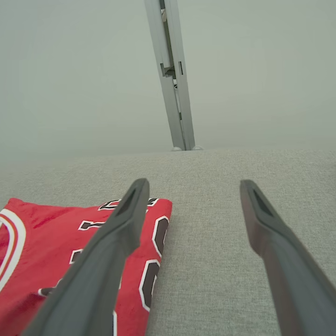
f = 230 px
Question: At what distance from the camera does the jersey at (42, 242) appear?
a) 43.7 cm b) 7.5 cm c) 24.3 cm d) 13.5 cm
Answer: c

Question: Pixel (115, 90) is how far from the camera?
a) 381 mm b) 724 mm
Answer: b

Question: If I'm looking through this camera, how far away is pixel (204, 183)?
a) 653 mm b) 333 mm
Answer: b

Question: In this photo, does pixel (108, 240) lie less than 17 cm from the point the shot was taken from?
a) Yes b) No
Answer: a

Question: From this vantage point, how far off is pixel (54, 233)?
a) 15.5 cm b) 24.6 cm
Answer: b

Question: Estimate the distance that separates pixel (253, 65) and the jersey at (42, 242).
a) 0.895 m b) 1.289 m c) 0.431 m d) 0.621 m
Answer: d

